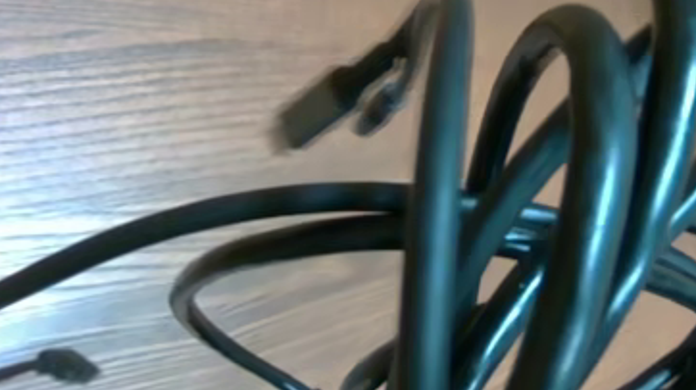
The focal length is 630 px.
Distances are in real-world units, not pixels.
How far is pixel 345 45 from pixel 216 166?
166 millimetres

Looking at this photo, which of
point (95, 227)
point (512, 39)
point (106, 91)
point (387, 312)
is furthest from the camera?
point (512, 39)

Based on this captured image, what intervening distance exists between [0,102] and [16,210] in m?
0.07

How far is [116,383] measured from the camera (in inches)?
15.06

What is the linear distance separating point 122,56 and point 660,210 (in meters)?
0.43

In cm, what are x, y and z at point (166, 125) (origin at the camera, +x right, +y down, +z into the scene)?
(-12.0, -4.6, 44.1)

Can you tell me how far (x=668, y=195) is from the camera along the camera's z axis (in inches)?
2.48

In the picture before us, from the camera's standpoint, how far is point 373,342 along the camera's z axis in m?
0.48

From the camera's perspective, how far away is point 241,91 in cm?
47.7

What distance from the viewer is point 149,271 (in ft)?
1.34

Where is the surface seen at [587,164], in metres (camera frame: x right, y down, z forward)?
(0.024, -0.003, 0.061)

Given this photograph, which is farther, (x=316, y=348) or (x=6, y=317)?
(x=316, y=348)

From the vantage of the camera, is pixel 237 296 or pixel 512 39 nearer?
pixel 237 296

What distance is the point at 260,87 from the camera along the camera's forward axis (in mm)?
487

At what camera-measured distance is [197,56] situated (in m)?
0.47

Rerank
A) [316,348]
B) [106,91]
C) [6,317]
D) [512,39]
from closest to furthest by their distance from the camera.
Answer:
[6,317] → [106,91] → [316,348] → [512,39]

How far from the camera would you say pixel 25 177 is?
388 mm

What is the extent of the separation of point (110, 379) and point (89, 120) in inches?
6.32

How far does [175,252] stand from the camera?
1.378 feet

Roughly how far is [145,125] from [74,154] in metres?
0.05

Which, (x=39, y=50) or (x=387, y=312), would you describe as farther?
(x=387, y=312)

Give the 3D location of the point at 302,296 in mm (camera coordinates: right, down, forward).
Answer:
(-32, 74, 459)

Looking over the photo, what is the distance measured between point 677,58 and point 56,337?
0.38 metres
